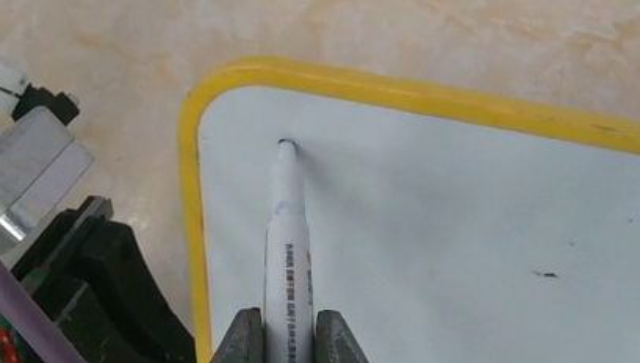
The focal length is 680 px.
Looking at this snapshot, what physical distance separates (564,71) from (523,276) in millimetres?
237

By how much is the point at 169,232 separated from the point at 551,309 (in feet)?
0.846

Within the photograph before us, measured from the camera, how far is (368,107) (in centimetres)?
16.7

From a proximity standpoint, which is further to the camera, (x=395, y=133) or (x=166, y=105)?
(x=166, y=105)

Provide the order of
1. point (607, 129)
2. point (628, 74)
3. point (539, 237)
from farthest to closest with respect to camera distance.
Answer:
point (628, 74) > point (539, 237) > point (607, 129)

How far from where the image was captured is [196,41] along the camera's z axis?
0.422 meters

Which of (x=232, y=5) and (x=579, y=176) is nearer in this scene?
(x=579, y=176)

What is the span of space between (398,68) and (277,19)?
8.0cm

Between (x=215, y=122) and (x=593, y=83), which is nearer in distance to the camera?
(x=215, y=122)

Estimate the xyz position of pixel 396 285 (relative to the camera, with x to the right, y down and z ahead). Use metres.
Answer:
(0.023, 0.031, 0.200)

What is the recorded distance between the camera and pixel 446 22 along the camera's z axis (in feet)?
1.331

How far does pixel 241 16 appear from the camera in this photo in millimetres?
423

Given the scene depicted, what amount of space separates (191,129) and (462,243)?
0.080 meters

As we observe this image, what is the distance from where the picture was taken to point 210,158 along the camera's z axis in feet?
0.618

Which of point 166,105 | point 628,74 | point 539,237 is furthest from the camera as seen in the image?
point 166,105

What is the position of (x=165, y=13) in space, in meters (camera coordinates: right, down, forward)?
(-0.097, -0.105, 0.429)

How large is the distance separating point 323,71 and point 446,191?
0.146 feet

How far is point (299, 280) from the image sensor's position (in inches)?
5.18

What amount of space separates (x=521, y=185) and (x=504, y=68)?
0.790 feet

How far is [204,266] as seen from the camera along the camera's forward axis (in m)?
0.214

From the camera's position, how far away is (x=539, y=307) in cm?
19.1

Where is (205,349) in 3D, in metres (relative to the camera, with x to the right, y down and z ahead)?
(-0.040, 0.059, 0.235)

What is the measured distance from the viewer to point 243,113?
177 millimetres
